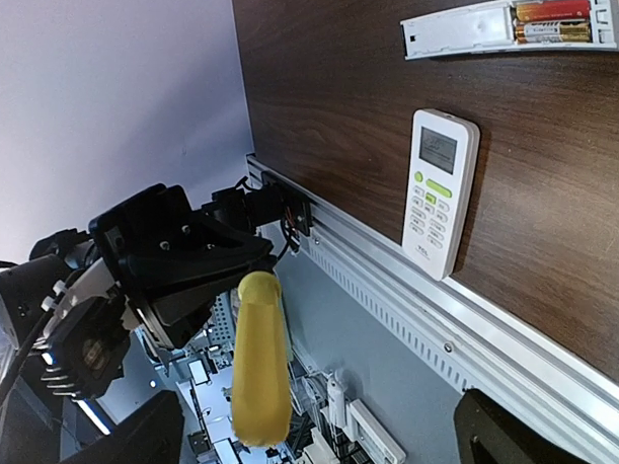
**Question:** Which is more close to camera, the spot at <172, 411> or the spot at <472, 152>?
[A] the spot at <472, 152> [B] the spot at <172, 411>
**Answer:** [B]

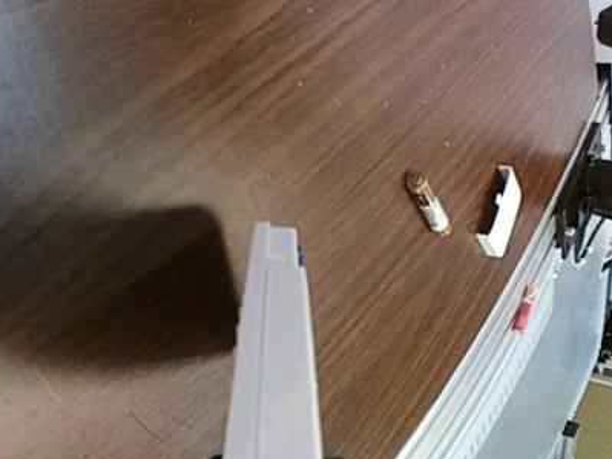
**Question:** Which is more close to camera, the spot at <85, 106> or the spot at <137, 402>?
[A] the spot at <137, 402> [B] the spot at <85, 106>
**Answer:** [B]

